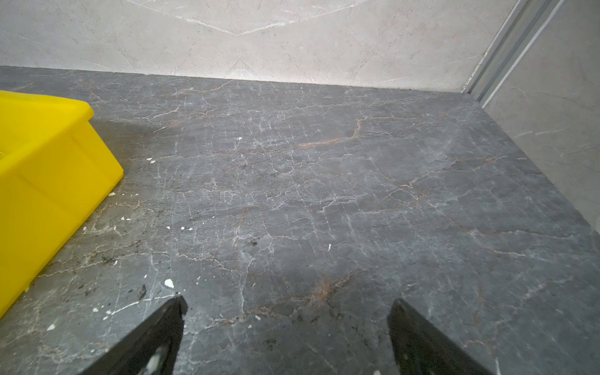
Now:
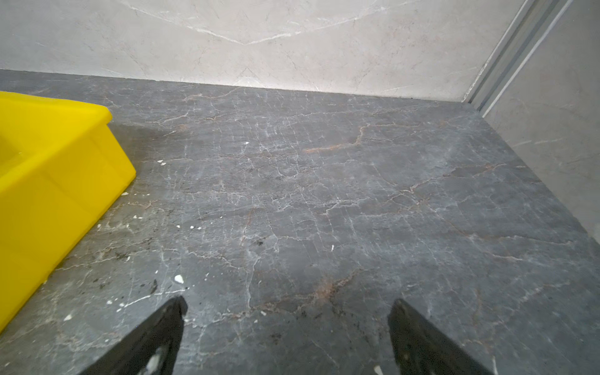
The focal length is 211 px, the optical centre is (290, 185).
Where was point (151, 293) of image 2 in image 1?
[139, 299]
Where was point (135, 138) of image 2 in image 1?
[123, 135]
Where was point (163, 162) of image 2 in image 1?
[152, 160]
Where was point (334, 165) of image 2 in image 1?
[331, 160]
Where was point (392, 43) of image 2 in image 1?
[390, 32]
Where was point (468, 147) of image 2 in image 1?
[468, 139]
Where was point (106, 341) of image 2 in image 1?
[92, 352]
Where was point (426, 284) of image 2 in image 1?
[427, 283]
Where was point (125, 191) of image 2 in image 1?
[112, 191]
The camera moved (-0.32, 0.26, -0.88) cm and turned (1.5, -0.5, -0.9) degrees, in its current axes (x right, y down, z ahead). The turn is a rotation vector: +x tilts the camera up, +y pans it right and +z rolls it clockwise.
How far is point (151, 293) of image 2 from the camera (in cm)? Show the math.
In image 1: (139, 299)
Lens distortion: small, but non-square pixels can throw off triangulation
Depth by eye ≈ 16.3 cm
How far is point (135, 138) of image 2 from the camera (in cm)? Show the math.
In image 1: (123, 135)
Lens distortion: small
With the camera's turn undone = (123, 135) rotated by (-1.5, 0.5, 0.9) degrees = (128, 139)
Disparity in x = 128 - 135 = -7 px, too small to triangulate
Depth by eye ≈ 28.5 cm
